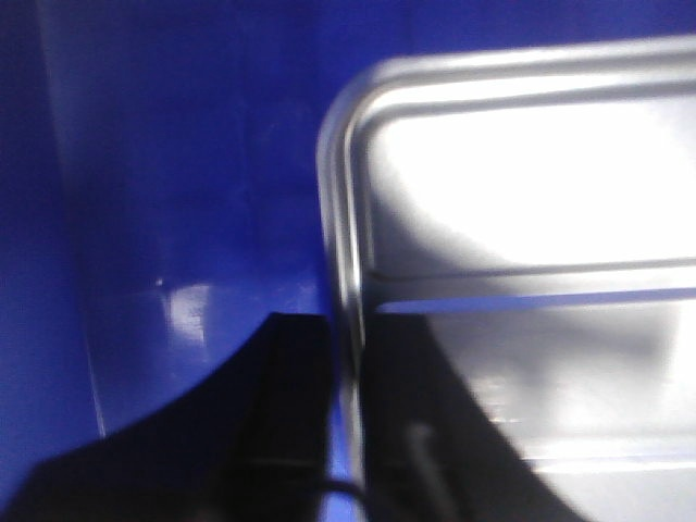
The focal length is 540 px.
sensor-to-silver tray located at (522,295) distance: 12 cm
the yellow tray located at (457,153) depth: can't see any yellow tray
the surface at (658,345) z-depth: 12 cm
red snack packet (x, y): red snack packet not visible
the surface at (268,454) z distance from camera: 7 cm
